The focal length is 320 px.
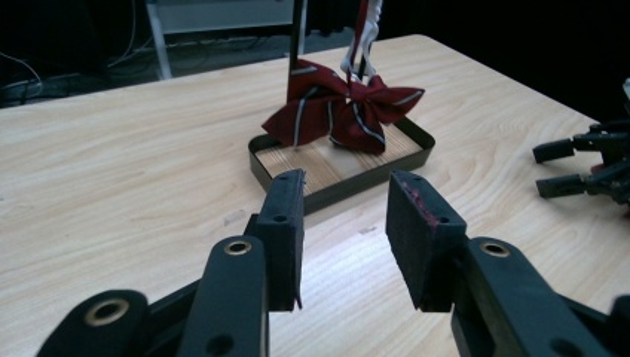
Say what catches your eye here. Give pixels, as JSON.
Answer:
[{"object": "bow tie", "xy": [342, 107]}]

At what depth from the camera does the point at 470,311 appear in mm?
69

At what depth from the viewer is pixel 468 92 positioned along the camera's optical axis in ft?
1.749

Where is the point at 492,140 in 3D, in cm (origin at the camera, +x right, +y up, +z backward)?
(24.3, 5.2, -43.9)

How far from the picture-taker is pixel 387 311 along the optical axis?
0.251 meters

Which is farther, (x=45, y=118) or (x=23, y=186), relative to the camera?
(x=45, y=118)

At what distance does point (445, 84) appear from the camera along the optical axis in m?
0.548

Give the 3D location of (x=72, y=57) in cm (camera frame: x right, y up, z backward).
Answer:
(-103.6, 51.8, -136.2)

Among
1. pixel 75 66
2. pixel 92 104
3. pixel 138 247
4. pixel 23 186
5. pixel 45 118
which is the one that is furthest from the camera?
pixel 75 66

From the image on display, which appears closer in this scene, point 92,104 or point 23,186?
point 23,186

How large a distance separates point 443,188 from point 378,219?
0.313 ft

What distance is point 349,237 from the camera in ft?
0.979

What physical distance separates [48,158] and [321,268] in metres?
0.300

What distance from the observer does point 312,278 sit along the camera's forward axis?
265 millimetres

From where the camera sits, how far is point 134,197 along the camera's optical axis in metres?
0.304

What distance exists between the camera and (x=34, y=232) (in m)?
0.266

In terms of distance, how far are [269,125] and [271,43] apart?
2.001 metres
